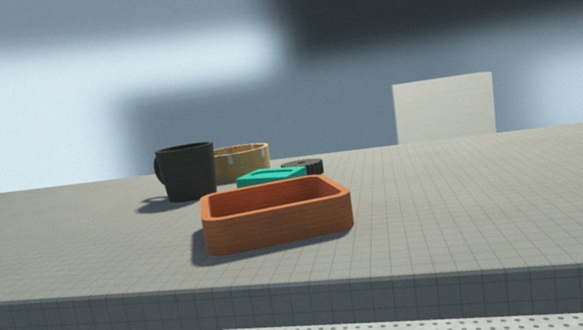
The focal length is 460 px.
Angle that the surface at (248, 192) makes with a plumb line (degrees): 0
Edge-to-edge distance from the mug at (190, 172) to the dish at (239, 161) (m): 0.033
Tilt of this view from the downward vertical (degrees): 81
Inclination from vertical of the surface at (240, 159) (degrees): 2
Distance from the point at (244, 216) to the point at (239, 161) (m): 0.312
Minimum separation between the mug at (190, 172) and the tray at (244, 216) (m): 0.122
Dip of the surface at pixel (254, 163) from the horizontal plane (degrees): 87
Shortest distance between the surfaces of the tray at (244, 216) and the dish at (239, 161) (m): 0.202
